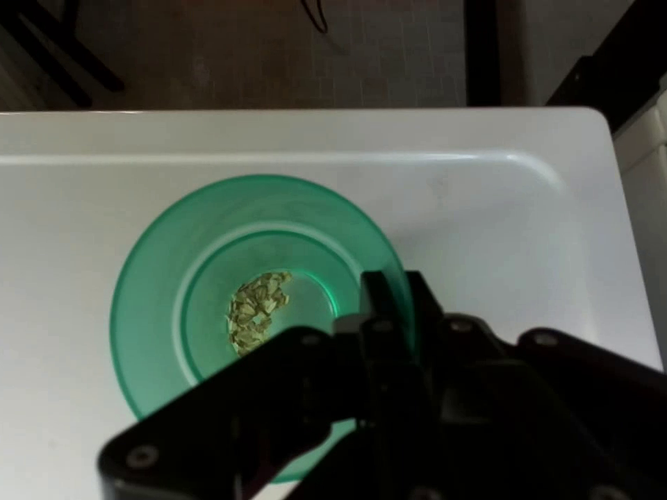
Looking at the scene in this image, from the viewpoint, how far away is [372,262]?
0.18 meters

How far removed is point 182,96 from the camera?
1.35 meters

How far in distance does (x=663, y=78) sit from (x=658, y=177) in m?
0.37

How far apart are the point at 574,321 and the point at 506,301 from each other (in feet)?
0.13

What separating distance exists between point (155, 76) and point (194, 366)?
1.38m

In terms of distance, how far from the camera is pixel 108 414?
0.28m

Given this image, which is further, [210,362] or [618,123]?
[618,123]

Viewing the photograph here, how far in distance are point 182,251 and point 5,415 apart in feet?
0.62

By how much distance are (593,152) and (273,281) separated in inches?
10.11

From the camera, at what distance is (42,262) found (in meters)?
0.31

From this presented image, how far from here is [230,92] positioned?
4.481 ft

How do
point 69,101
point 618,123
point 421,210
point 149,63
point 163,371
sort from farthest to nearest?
1. point 149,63
2. point 69,101
3. point 618,123
4. point 421,210
5. point 163,371

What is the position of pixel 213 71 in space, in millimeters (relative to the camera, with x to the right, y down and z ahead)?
(-331, -494, 1387)

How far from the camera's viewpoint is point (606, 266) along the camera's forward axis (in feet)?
1.06

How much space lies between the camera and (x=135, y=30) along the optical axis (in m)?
1.43

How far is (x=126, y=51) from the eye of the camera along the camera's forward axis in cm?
139.9

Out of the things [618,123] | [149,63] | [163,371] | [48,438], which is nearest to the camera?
[163,371]

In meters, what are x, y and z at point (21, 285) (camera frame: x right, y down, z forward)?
(-0.193, 0.022, 0.303)

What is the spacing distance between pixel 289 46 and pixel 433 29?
0.41m

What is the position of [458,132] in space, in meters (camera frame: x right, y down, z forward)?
(0.083, -0.078, 0.348)

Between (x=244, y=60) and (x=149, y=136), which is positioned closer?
(x=149, y=136)

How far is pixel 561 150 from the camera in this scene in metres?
0.35

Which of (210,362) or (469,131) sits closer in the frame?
(210,362)
